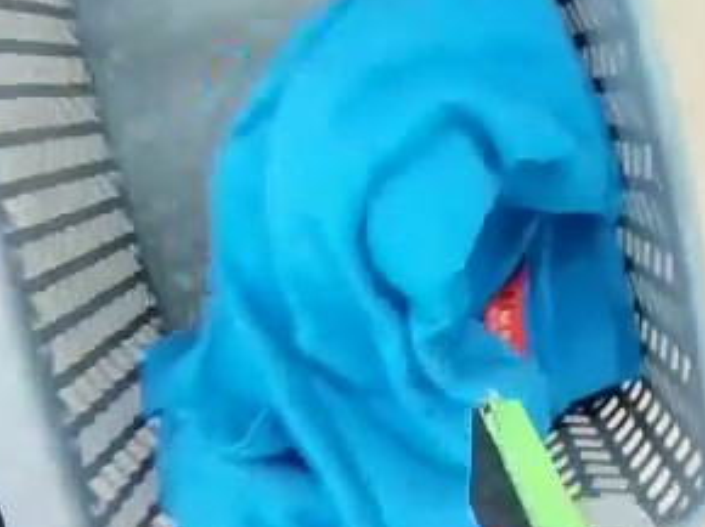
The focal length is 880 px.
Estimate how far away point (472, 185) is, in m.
0.260
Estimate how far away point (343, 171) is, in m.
0.259
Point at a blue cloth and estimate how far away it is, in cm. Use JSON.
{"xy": [421, 149], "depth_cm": 26.1}
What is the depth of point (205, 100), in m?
0.387
